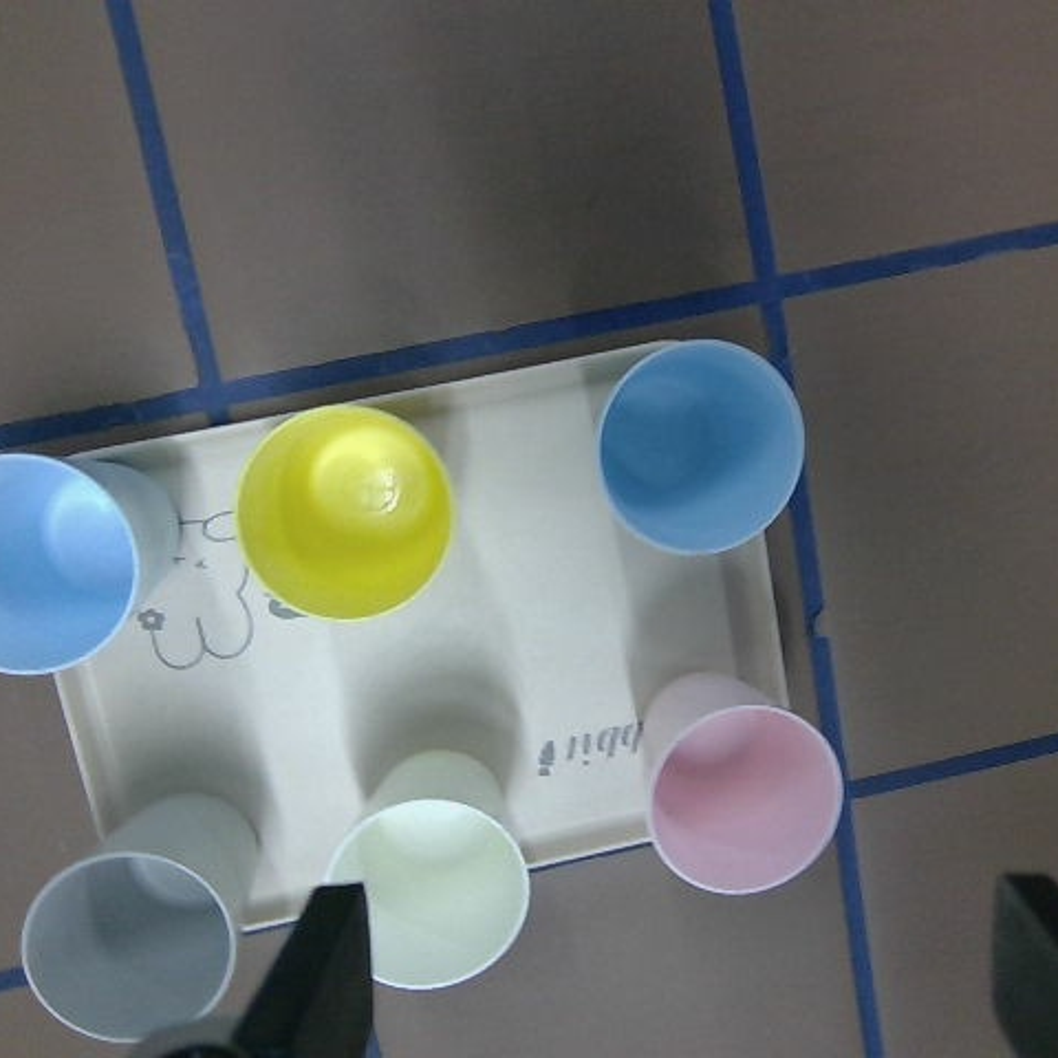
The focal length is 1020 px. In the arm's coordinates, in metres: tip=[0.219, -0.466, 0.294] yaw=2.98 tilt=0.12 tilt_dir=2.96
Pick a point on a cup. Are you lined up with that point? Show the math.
Cup: at (34, 552)
Spot straight below the gripper: (550, 587)
Offset right in the picture ≈ -0.202 m
Offset up in the picture ≈ 0.028 m
Picture right, in the arm's axes = (cos(yaw), sin(yaw)) = (cos(2.98), sin(2.98)) = (-0.987, 0.161)
Picture up, in the arm's axes = (-sin(yaw), cos(yaw)) = (-0.161, -0.987)
Move = offset right × picture right + offset up × picture up = -0.202 × (-0.987, 0.161) + 0.028 × (-0.161, -0.987) = (0.195, -0.060) m
Goal = tip + move = (0.219, -0.466) + (0.195, -0.060) = (0.414, -0.526) m
Distance to move = √(0.195² + (-0.060)²) = 0.204 m
Lined up (within 0.02 m)? 0.204 ≥ 0.02, so no
